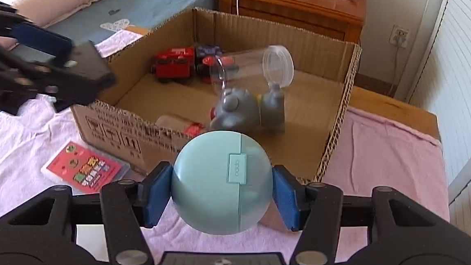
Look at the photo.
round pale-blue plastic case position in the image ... (x=221, y=183)
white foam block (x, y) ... not in frame
